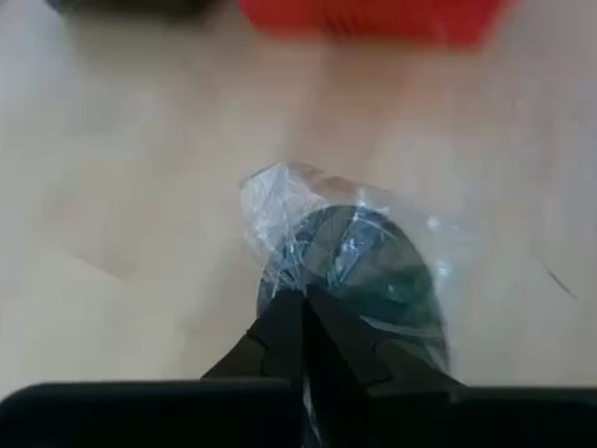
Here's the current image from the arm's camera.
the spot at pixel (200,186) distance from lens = 19.8 centimeters.
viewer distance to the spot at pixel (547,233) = 17.1 centimeters.
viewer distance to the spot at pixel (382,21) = 21.0 centimeters.
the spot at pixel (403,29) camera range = 21.1 centimeters.
